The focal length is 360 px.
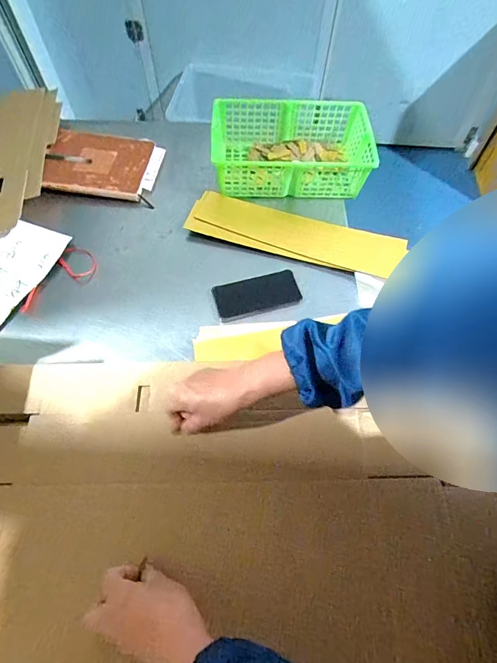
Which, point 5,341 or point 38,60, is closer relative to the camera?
point 5,341

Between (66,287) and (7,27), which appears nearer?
(66,287)

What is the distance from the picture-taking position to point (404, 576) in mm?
439

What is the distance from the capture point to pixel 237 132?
2.759ft

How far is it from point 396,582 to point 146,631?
296 mm

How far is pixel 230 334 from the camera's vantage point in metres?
0.643

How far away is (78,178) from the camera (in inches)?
31.08

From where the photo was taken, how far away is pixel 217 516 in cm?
46.3

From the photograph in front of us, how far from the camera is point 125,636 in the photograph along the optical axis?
0.333 meters

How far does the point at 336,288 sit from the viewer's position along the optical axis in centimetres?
69.2

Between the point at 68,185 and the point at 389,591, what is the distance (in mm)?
889

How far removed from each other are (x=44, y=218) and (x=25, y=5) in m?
1.367

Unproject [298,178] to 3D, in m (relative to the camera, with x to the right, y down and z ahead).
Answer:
(0.104, -0.319, 0.758)

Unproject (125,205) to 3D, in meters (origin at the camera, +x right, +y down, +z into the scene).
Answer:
(-0.265, -0.270, 0.778)

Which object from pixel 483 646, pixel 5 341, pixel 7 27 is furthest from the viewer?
pixel 7 27

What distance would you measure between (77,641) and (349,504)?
0.344m

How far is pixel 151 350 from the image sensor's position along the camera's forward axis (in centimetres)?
63.6

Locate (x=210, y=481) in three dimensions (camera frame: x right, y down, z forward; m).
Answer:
(-0.050, 0.195, 0.471)

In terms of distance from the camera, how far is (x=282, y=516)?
46.6 cm

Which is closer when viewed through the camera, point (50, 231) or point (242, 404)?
point (242, 404)

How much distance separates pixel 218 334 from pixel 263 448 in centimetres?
23.0

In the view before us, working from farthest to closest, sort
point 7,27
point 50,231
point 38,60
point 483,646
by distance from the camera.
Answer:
point 38,60
point 7,27
point 50,231
point 483,646

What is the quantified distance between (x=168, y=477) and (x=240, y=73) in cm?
171.5
